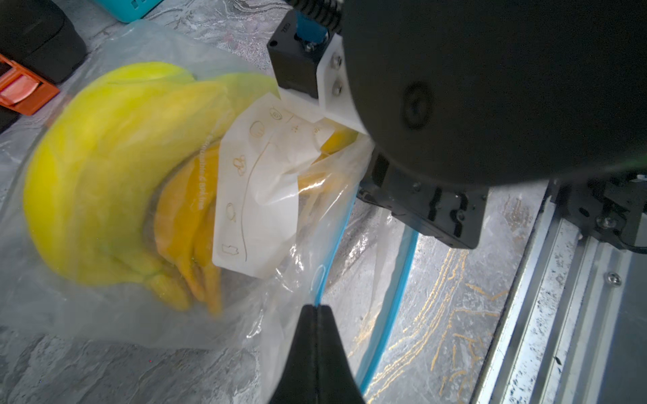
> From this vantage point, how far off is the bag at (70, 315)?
That's 18.5 cm.
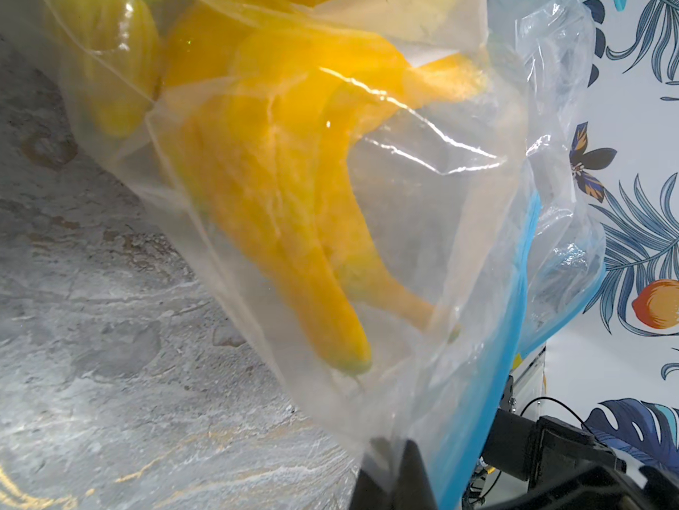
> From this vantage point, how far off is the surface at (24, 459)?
That's 15.7 cm.
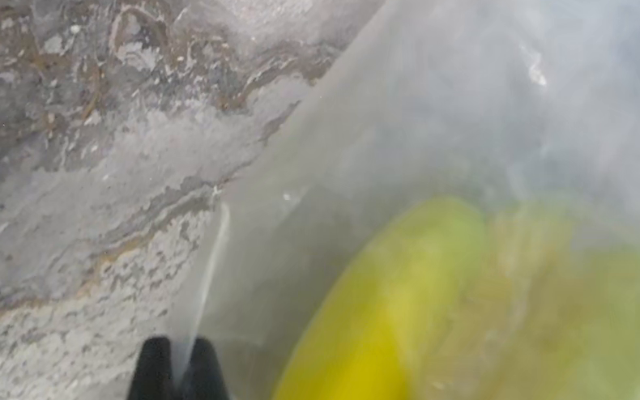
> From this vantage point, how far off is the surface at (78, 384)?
That's 13.6 cm.
